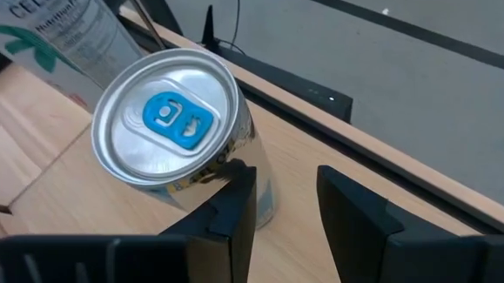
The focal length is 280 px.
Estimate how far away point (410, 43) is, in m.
1.305
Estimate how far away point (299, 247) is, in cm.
19.5
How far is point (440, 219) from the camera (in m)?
0.189
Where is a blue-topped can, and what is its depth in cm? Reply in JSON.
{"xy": [175, 138], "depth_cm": 9.0}
